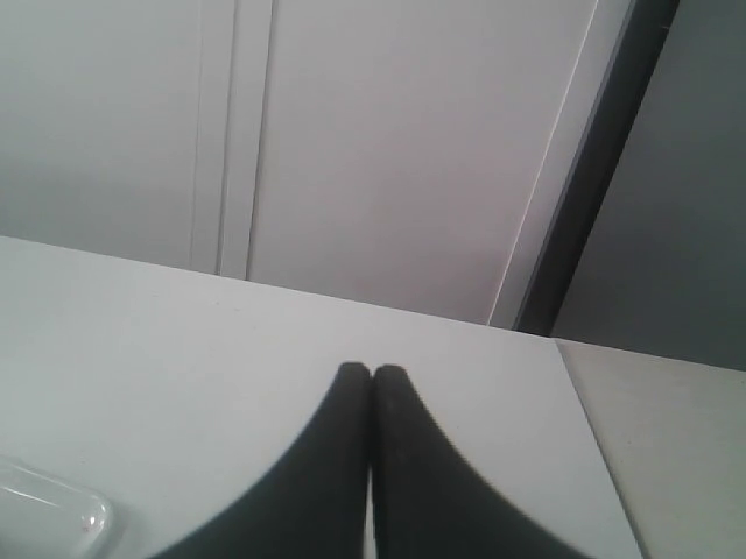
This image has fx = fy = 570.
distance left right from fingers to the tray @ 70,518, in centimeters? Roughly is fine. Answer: 22 cm left
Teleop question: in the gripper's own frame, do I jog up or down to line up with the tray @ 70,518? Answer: down
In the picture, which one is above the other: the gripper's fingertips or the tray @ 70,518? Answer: the gripper's fingertips
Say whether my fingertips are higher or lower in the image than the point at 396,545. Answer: higher
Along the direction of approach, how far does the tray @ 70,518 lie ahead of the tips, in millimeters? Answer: roughly 234 mm
